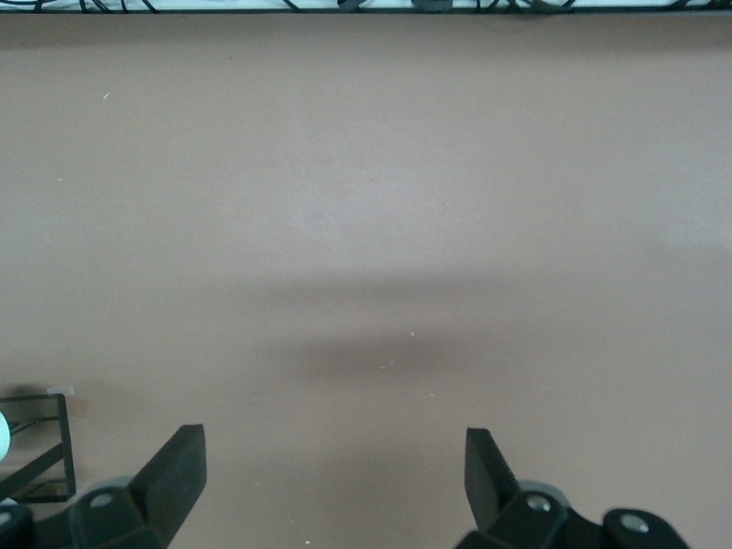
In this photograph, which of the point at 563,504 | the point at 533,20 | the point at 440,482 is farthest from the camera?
the point at 440,482

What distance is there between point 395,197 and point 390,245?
0.06 m

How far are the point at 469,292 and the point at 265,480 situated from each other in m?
0.34

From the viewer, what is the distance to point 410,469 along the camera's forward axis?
1.815ft

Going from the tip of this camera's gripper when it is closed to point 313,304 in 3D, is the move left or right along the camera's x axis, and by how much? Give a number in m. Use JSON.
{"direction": "left", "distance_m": 0.055}

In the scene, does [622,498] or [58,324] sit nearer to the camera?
[58,324]

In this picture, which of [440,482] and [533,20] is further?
[440,482]

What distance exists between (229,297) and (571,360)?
425 millimetres

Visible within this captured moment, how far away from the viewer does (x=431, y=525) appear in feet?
1.84

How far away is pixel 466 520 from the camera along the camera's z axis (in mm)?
561

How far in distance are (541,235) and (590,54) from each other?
0.22 metres

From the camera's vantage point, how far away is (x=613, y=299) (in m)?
0.54

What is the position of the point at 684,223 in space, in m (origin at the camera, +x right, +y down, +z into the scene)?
(0.384, -0.064, 0.533)

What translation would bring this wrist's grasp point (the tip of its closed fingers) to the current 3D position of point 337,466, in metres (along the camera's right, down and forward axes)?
(-0.028, 0.177, 0.387)

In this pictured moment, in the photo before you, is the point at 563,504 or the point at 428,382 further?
the point at 428,382

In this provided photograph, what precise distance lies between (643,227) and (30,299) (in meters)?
0.74

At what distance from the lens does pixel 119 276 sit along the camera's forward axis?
52.3 cm

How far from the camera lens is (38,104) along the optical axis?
50.3 cm

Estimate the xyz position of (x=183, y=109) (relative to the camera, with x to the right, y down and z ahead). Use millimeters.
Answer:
(-214, -193, 508)

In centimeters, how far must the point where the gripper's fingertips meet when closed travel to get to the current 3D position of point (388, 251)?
37.6

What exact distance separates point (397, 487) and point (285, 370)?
0.21m

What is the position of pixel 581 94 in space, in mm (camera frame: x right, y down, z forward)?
(250, -214, 517)

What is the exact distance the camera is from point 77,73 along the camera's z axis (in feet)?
1.65

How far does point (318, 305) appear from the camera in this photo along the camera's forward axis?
20.93 inches

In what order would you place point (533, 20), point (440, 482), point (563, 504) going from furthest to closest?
point (440, 482) → point (533, 20) → point (563, 504)

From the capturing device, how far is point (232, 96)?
0.51 meters

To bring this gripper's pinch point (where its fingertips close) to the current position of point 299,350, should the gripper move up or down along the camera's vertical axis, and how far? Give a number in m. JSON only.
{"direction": "down", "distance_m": 0.030}
